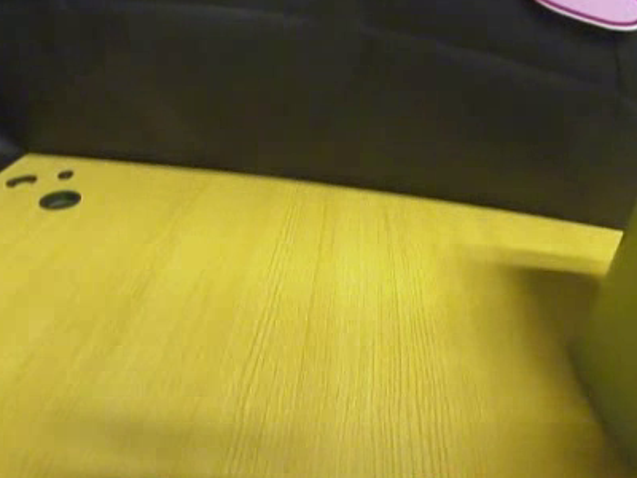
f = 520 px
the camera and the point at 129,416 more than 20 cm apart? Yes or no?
Yes
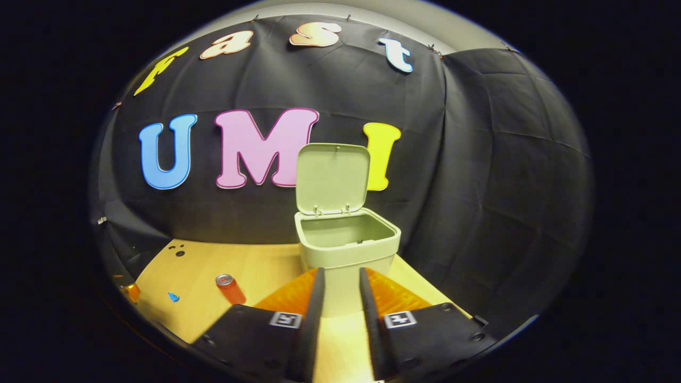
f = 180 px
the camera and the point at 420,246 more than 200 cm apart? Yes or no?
No
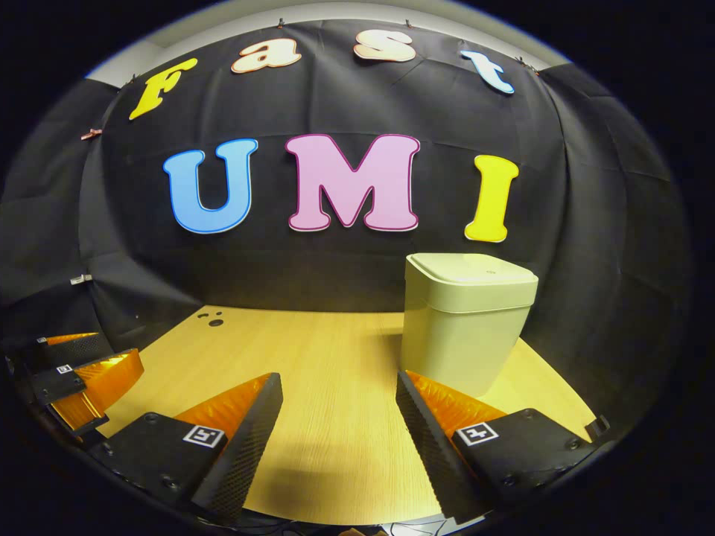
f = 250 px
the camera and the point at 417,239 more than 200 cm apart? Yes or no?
No
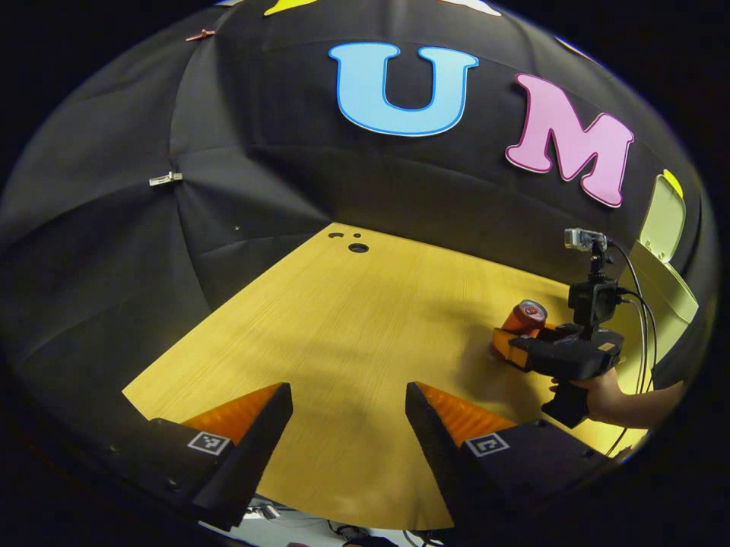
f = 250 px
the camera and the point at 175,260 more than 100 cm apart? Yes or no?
No
